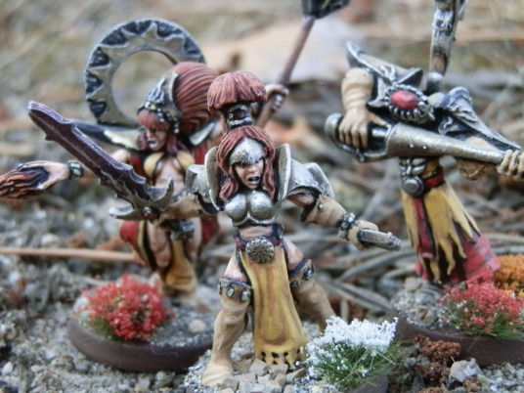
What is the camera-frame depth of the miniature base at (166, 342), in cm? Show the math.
Edge pixels: (67, 325), (217, 310)
Actual size across the line of sight ≈ 2.4 cm
Apparent size = sqrt((217 - 67)^2 + (325 - 310)^2) = 151 px
Focal length ≈ 920 px
Distance = focal length * actual size / apparent size = 920 * 2.4 / 151 = 14.6 cm
